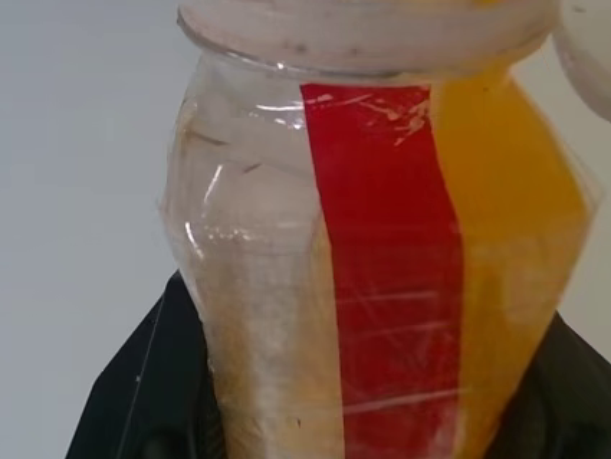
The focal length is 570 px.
sensor-to-pixel (x=120, y=425) distance (mm) ... 62
line length pixel (x=452, y=448) to pixel (x=120, y=425) (mm) ... 40
pixel (x=452, y=448) camera depth (mm) ... 71
